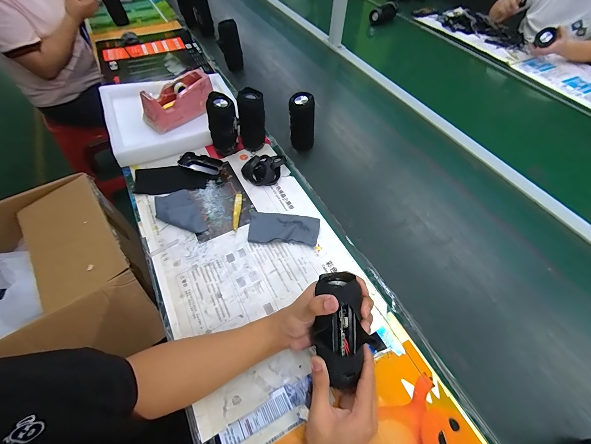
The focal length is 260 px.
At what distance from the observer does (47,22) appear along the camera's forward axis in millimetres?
989

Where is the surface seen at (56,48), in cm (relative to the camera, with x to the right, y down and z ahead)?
(-94.3, -68.5, 102.9)

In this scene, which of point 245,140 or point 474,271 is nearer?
point 474,271

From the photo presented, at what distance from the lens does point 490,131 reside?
4.273 ft

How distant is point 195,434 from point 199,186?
0.49 meters

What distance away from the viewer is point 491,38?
1.24 m

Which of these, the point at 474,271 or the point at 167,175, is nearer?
the point at 474,271

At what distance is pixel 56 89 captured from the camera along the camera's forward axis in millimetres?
1112

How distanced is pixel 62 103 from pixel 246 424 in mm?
1506

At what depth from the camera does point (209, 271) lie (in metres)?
0.53

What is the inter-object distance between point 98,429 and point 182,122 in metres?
0.70

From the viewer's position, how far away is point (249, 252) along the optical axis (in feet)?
1.82

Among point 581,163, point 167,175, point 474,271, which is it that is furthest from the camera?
point 581,163

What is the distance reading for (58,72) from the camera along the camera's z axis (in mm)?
1060

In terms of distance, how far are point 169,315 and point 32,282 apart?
0.40m

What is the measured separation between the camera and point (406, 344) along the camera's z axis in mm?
458

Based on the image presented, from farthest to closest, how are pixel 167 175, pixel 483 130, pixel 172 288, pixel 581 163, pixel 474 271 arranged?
pixel 483 130 → pixel 581 163 → pixel 167 175 → pixel 474 271 → pixel 172 288

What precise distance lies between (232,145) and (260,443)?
2.015 feet

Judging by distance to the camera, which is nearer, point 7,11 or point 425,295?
point 425,295

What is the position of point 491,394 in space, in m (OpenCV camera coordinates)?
(0.327, 0.287, 0.436)

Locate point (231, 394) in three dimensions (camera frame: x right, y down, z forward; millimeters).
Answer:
(-101, 272, 410)

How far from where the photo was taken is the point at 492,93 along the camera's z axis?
4.166 feet

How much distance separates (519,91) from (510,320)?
1222 mm
